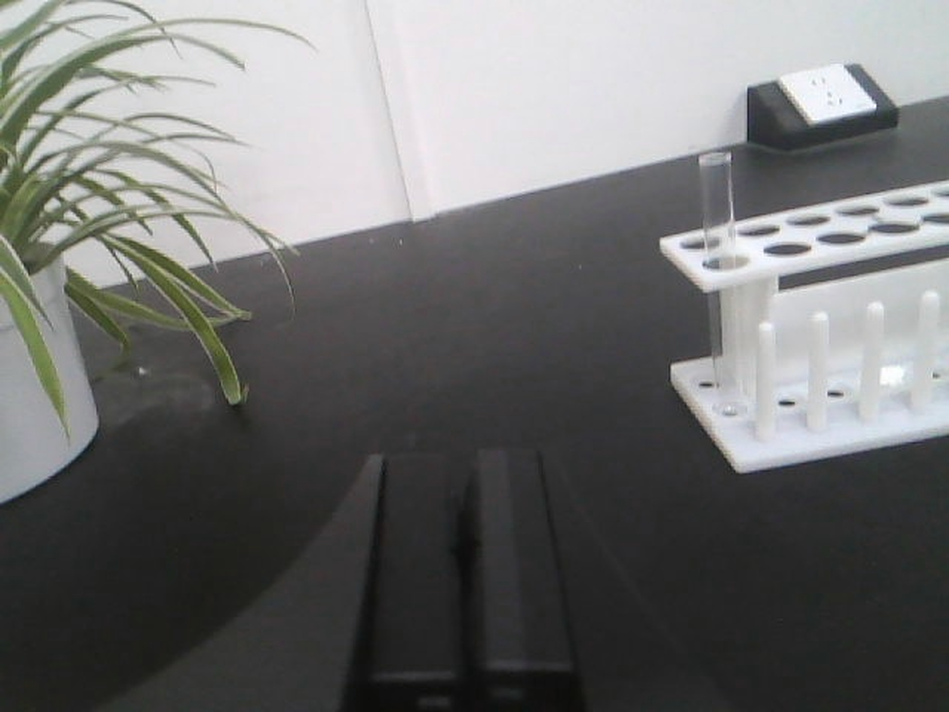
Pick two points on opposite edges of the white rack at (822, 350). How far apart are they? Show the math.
Actual size ≈ 14.3 cm
Edge pixels: (796, 209), (842, 453)
Size in pixels = sqrt((842 - 796)^2 + (453 - 209)^2) = 248 px
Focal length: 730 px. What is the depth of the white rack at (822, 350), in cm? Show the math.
Distance = focal length * actual size / size in pixels = 730 * 14.3 / 248 = 42.1 cm
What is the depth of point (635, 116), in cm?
91.4
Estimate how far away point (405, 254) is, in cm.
78.4
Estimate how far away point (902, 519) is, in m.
0.334
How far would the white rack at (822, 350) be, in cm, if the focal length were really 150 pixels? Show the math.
Distance = focal length * actual size / size in pixels = 150 * 14.3 / 248 = 8.6 cm
